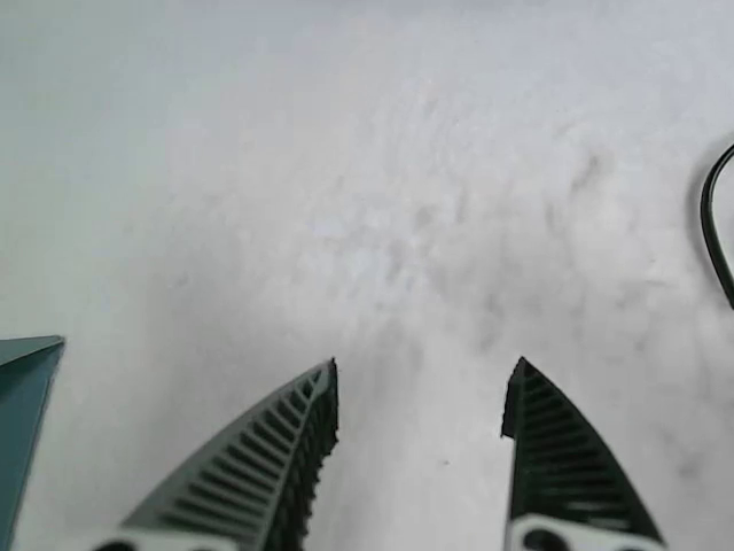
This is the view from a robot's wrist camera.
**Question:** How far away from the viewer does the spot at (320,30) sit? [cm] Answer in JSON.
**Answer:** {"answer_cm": 28}

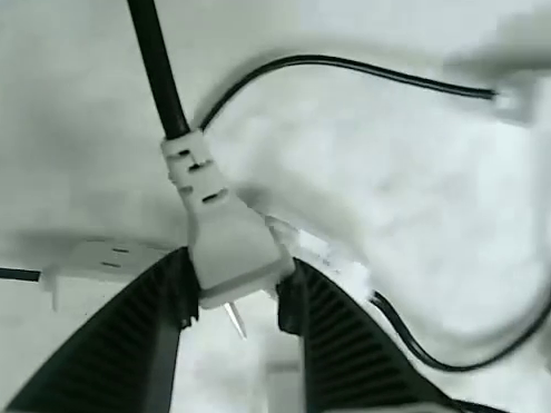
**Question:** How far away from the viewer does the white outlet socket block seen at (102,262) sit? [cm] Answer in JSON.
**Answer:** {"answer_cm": 19}

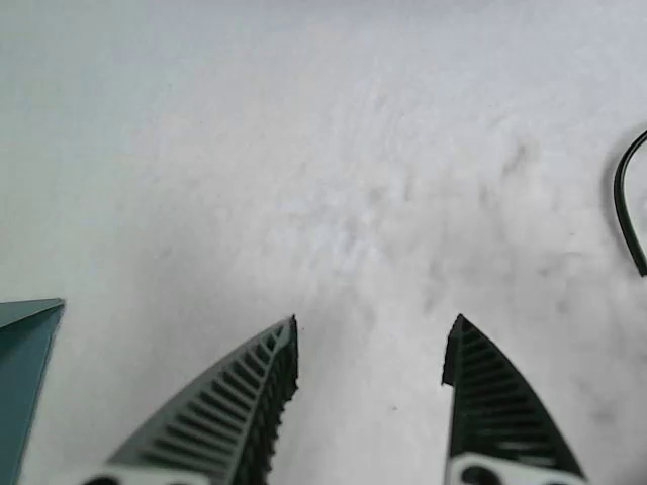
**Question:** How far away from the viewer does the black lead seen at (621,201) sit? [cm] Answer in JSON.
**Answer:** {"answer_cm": 20}

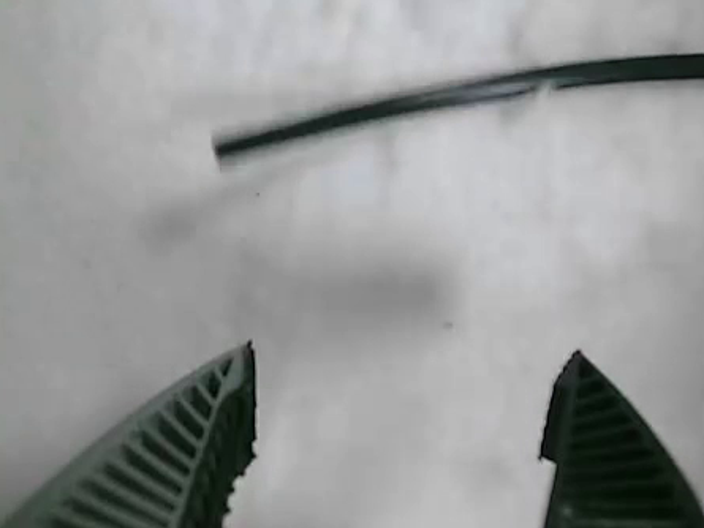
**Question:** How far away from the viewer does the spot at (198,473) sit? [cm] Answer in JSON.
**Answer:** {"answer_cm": 9}

